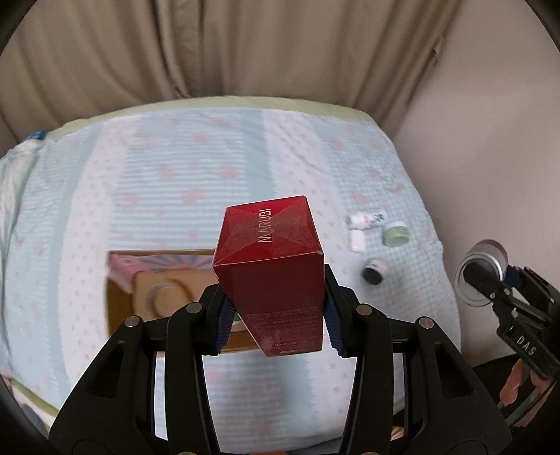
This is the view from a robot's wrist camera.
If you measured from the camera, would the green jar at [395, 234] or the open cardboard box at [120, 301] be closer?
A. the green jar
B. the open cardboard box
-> B
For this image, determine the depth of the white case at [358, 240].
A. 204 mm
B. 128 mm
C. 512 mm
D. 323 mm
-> C
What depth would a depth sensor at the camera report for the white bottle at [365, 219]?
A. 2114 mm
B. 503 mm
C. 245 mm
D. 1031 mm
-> B
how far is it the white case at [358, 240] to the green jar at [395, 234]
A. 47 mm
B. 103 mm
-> B
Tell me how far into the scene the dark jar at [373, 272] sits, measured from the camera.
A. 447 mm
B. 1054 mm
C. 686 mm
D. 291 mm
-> A
